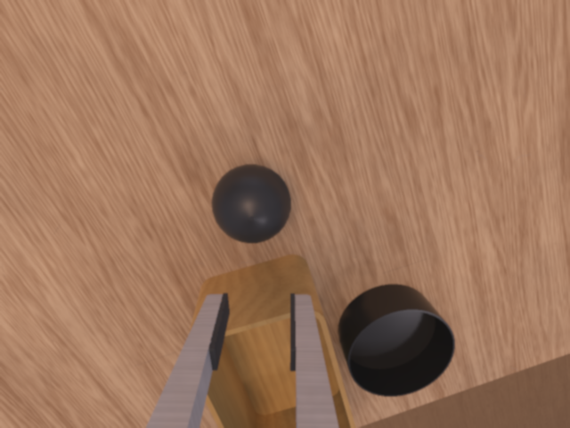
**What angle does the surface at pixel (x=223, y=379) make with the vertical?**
0°

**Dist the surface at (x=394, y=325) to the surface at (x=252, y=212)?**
14.6 centimetres

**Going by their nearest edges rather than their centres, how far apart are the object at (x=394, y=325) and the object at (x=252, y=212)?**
8.3 centimetres

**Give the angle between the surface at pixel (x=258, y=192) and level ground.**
36°

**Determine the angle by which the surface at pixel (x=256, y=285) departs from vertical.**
0°

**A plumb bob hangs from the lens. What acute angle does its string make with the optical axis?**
21°

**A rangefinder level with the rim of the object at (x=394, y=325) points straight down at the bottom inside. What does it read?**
2.3 centimetres

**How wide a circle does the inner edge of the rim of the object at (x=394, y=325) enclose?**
6.9 centimetres

